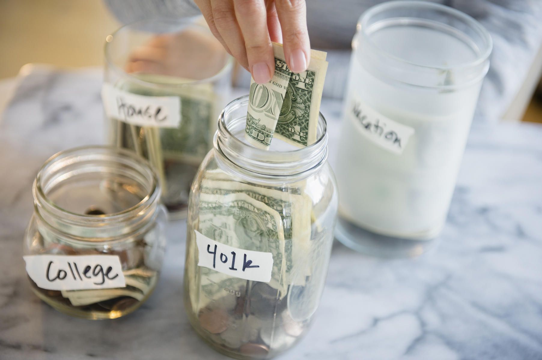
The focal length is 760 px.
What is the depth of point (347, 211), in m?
0.612
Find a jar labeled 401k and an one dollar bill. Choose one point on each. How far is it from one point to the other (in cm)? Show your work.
Jar labeled 401k: pixel (258, 239), depth ≈ 47.5 cm
One dollar bill: pixel (288, 103), depth ≈ 48.2 cm
Difference in the image plane ≈ 8.8 cm
Depth difference = 48.2 − 47.5 = 0.7 cm
Distance = √(difference in the image plane² + depth difference²) = √(8.8² + 0.7²) = 8.8 cm
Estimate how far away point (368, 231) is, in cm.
60.8
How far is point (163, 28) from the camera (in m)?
0.625
